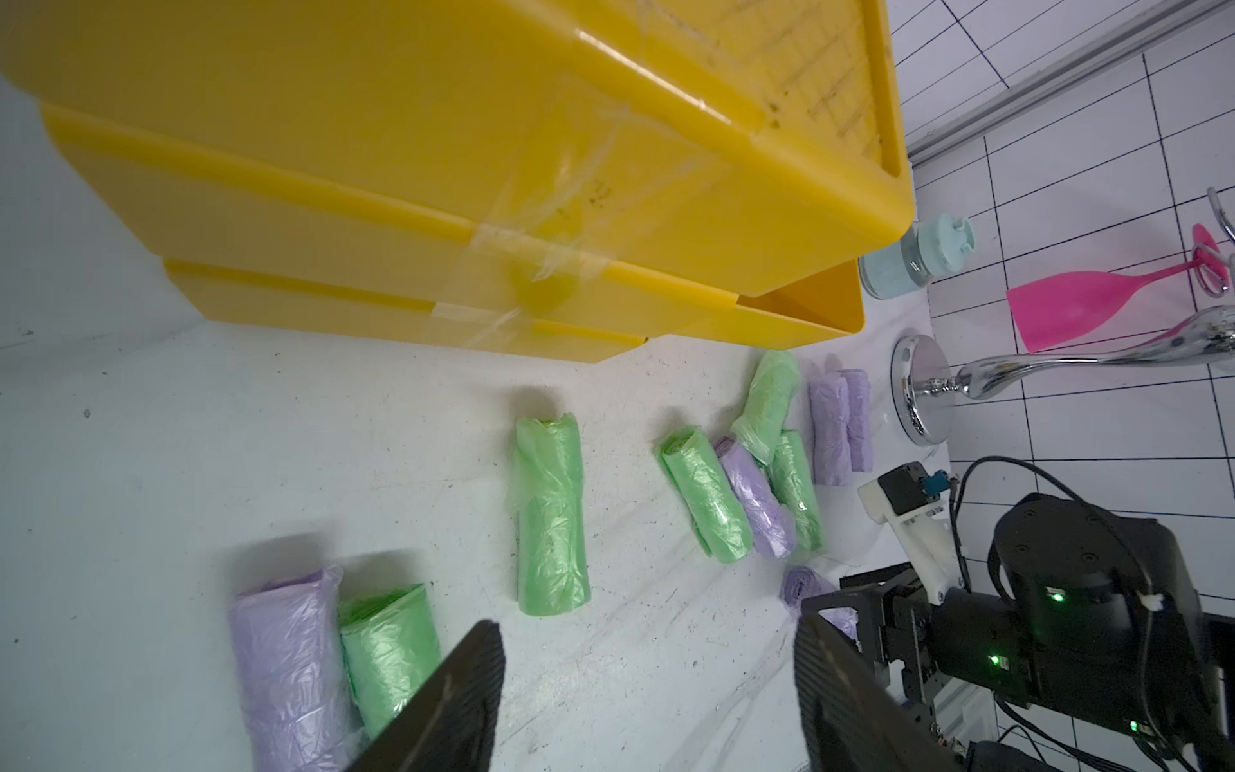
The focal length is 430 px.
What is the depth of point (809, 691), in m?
0.085
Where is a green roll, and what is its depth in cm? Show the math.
Location: (547, 464)
Edge pixels: (517, 517), (582, 513)
Size in pixels = √((582 − 517)² + (517 − 513)²) = 65 px
True size ≈ 3.7 cm
Distance from the camera = focal length × true size / size in pixels = 430 × 3.7 / 65 = 24.5 cm
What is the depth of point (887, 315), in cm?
60.6
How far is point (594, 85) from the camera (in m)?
0.078
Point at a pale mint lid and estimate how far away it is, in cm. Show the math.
Location: (945, 237)
Edge pixels: (939, 216), (955, 272)
Size in pixels = √((955 − 939)² + (272 − 216)²) = 58 px
True size ≈ 6.4 cm
Distance from the camera = focal length × true size / size in pixels = 430 × 6.4 / 58 = 47.4 cm
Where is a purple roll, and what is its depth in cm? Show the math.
Location: (774, 529)
Edge pixels: (737, 442), (783, 557)
Size in pixels = √((783 − 737)² + (557 − 442)²) = 124 px
True size ≈ 10.2 cm
Distance from the camera = focal length × true size / size in pixels = 430 × 10.2 / 124 = 35.4 cm
